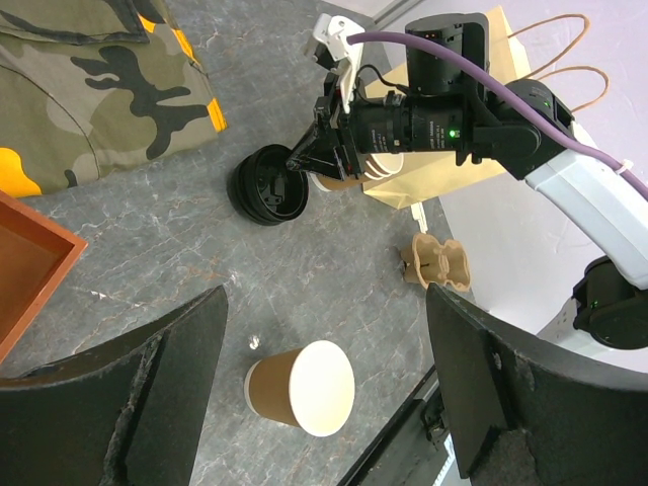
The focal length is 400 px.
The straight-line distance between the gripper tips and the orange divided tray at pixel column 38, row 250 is two hundred eighty-two millimetres.
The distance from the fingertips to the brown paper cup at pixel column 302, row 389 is two hundred forty-five millimetres.
